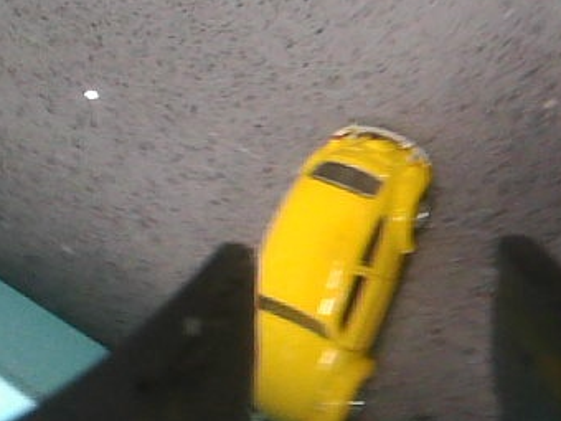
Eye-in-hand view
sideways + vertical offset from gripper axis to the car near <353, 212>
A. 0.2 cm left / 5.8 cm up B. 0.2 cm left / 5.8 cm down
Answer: B
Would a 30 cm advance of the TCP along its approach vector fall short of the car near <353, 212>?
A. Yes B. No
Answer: B
